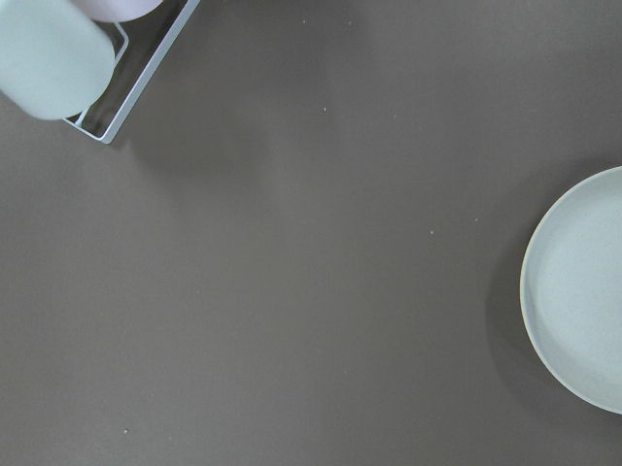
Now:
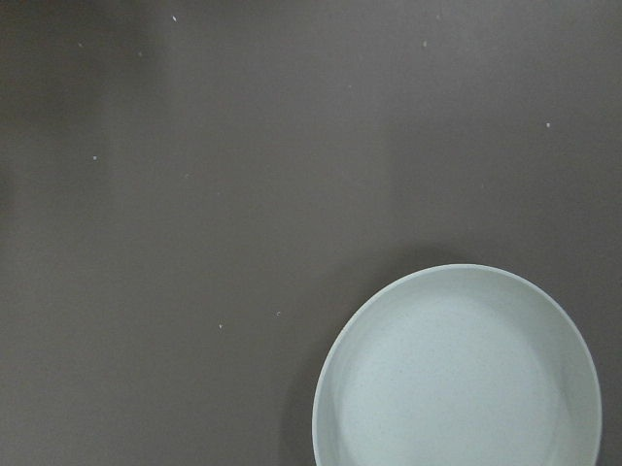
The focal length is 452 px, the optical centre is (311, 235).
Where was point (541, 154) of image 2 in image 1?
out of view
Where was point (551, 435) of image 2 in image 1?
out of view
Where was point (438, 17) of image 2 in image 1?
out of view
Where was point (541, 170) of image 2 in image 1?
out of view
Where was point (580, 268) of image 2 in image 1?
out of view
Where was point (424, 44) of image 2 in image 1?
out of view
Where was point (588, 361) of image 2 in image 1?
out of view
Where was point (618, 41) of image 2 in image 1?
out of view
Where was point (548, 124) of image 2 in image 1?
out of view
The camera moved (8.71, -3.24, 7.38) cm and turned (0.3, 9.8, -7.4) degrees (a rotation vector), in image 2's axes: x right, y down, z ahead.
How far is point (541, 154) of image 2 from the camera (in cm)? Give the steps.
Same point in image 1: out of view, so can't triangulate
Depth by eye: about 37.3 cm
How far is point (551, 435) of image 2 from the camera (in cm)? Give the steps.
Same point in image 1: out of view, so can't triangulate
Depth by eye: about 33.9 cm
